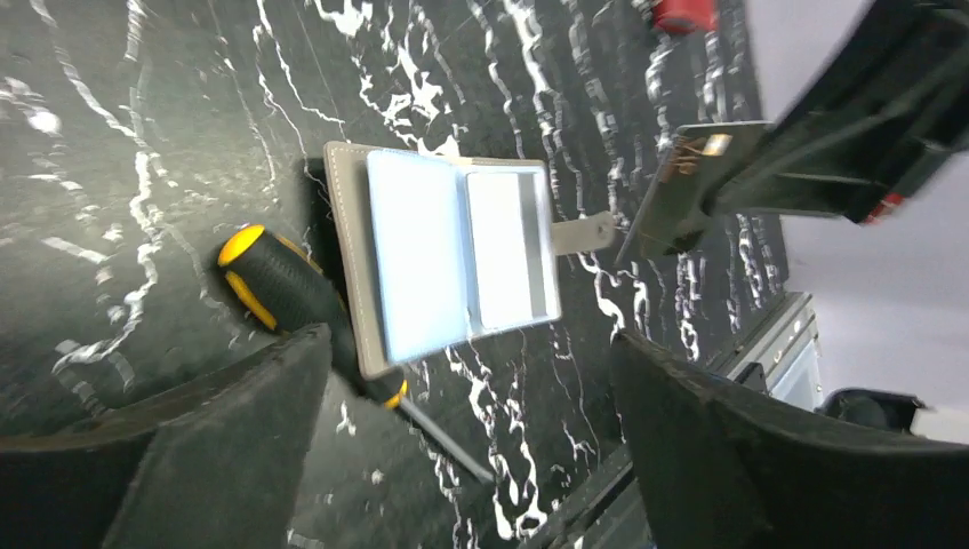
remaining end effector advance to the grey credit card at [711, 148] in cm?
11.6 centimeters.

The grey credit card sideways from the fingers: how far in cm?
11.4 centimeters to the right.

